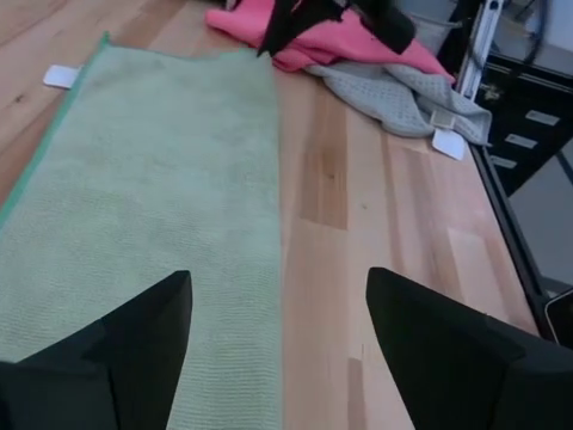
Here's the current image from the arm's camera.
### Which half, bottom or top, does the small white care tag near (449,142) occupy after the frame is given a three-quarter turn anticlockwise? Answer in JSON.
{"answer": "bottom"}

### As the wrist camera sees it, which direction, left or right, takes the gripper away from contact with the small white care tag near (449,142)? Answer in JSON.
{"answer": "left"}

